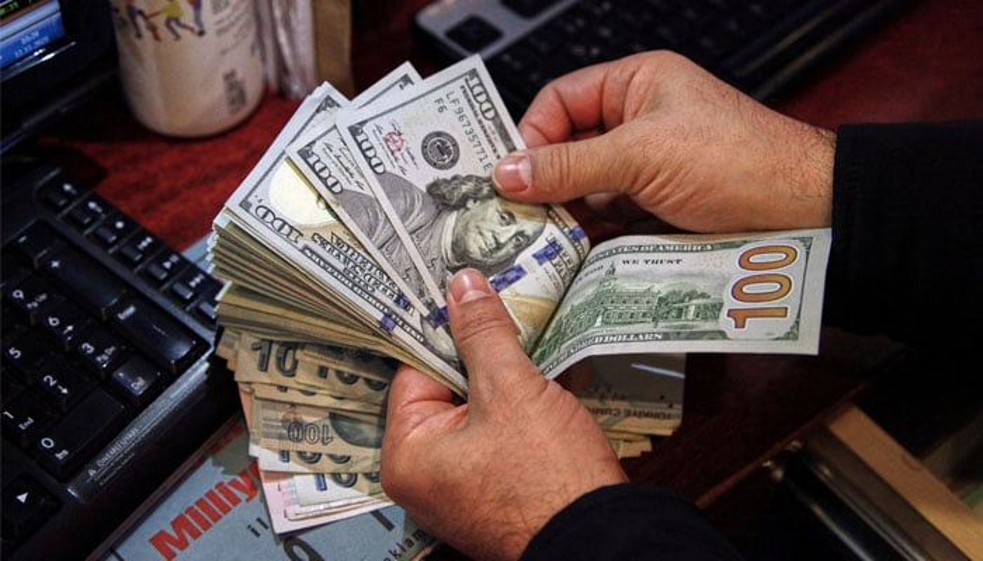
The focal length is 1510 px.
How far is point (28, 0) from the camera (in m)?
0.535
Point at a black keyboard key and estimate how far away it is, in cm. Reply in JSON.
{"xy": [80, 434], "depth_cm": 52.0}
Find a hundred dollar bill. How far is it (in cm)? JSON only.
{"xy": [332, 253], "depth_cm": 54.7}
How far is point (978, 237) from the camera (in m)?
0.564
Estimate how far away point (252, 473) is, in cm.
54.6
